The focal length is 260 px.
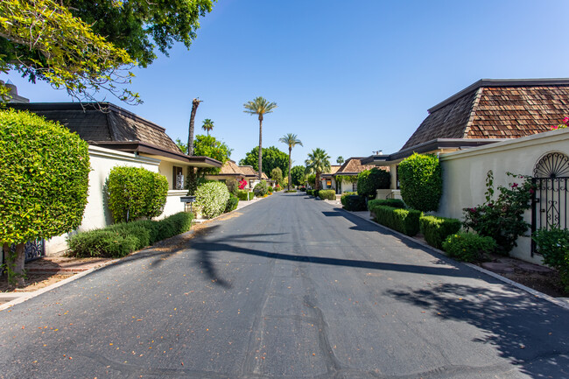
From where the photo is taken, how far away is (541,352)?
291 centimetres

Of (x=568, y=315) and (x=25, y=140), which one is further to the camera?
(x=25, y=140)

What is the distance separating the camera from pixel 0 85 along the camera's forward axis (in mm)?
6824

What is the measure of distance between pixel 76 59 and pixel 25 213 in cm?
646

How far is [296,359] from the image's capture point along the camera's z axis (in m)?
2.81

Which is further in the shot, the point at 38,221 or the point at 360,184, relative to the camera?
the point at 360,184

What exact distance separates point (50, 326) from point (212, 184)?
12.7 metres

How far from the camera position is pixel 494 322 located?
11.6 feet

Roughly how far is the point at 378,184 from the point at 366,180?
3.01 ft

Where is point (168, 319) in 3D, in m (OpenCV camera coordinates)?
(-1.60, 1.80, 3.63)

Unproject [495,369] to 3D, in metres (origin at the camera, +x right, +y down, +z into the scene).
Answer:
(2.14, 1.82, 2.65)

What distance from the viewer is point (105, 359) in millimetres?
2816

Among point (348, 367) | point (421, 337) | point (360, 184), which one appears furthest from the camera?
point (360, 184)

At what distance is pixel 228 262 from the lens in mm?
6465

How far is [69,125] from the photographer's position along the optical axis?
13266 millimetres

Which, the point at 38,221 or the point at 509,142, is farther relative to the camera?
the point at 509,142

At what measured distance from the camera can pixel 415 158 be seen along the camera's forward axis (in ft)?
32.7

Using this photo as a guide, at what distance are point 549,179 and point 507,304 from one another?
3.53 meters

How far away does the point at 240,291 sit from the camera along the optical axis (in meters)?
4.68

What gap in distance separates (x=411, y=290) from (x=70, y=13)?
9990 mm

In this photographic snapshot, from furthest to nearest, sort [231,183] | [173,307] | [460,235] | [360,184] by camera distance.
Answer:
1. [231,183]
2. [360,184]
3. [460,235]
4. [173,307]

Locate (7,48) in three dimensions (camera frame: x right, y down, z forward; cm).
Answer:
(-899, -457, 852)

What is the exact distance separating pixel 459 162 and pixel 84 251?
37.5 feet
